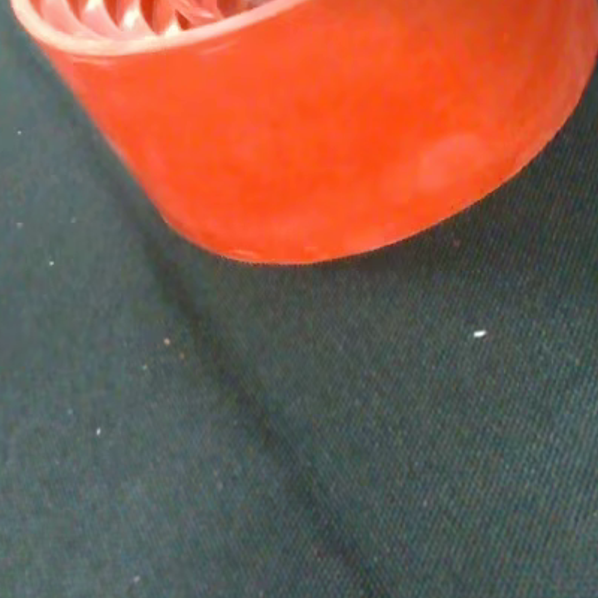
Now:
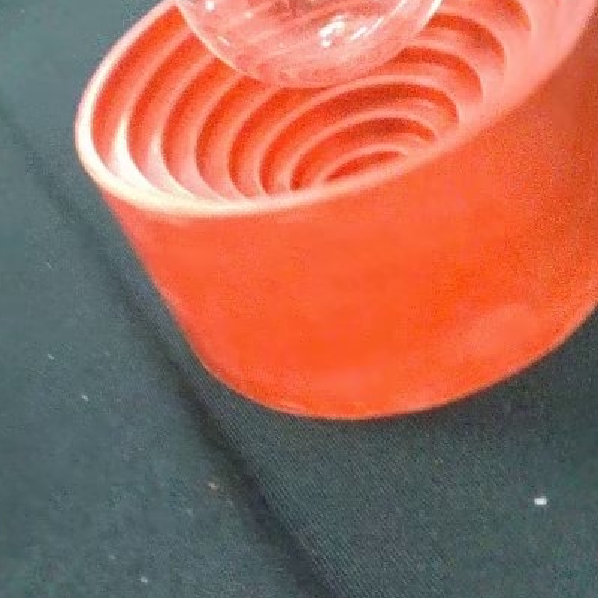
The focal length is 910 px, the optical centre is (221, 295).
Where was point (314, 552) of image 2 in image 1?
[260, 396]
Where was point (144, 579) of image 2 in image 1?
[98, 431]
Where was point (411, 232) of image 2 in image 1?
[338, 57]
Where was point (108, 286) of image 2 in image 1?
[74, 148]
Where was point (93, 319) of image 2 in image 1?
[59, 182]
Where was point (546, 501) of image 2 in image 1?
[485, 333]
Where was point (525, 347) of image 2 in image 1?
[477, 181]
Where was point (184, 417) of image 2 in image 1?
[143, 274]
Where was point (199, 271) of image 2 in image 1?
[130, 116]
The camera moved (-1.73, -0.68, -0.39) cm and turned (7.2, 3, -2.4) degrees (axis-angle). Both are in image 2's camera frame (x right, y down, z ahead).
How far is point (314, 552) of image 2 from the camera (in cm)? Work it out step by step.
Match in image 1: (260, 396)
Lens distortion: small
Corrected for the turn = (260, 396) rotated by (-7.2, -3, 2.4) degrees = (206, 514)
Parallax in x = 206 − 314 = -108 px
Pixels from centre = 206 − 221 = -15 px
Depth = (focal length × move right − pixels from centre × move ahead) ÷ parallax = (910 × (-1.73) − (-15) × (-0.39)) ÷ (-108) = (-1574.3 − 5.85) ÷ (-108) = -1580.15 ÷ (-108) = 14.6 cm
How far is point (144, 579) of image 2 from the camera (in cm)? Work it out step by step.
Match in image 1: (98, 431)
Lens distortion: small
Corrected for the turn = (98, 431) rotated by (-7.2, -3, 2.4) degrees = (37, 546)
Parallax in x = 37 − 144 = -107 px
Pixels from centre = 37 − 221 = -184 px
Depth = (focal length × move right − pixels from centre × move ahead) ÷ parallax = (910 × (-1.73) − (-184) × (-0.39)) ÷ (-107) = (-1574.3 − 71.76) ÷ (-107) = -1646.06 ÷ (-107) = 15.4 cm
